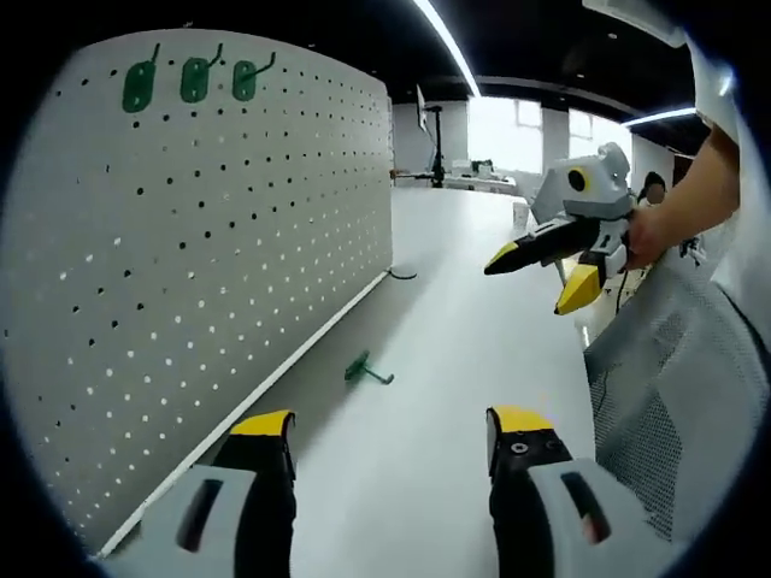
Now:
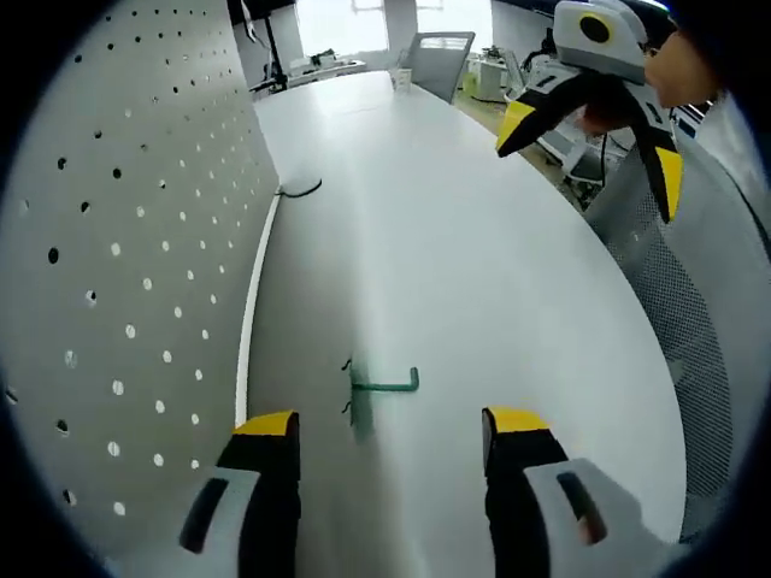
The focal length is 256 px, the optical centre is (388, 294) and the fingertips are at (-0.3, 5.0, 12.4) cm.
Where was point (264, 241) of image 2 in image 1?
[353, 302]
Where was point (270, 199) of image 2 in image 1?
[378, 272]
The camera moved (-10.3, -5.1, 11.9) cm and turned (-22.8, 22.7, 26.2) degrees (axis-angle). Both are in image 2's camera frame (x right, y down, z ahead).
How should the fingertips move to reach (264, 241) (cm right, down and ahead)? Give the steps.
Match in image 1: (353, 302)
Lens distortion: too large to triangulate
Estimated depth ~ 23.3 cm
Right of the camera ~ -12.5 cm
Down from the camera ~ -5.3 cm
From the fingertips = (right, down, depth) - fingertips = (-12.5, -5.3, 23.3) - (-0.3, 5.0, 12.4) = (-12.2, -10.3, 10.9) cm
Would the fingertips close on that exact spot? no
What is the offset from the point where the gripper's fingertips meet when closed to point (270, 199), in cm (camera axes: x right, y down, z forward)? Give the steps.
Match in image 1: (378, 272)
Lens distortion: too large to triangulate
Estimated depth ~ 26.1 cm
Right of the camera ~ -13.8 cm
Down from the camera ~ -11.1 cm
From the fingertips = (right, down, depth) - fingertips = (-13.8, -11.1, 26.1) - (-0.3, 5.0, 12.4) = (-13.5, -16.1, 13.7) cm
Would the fingertips close on that exact spot? no
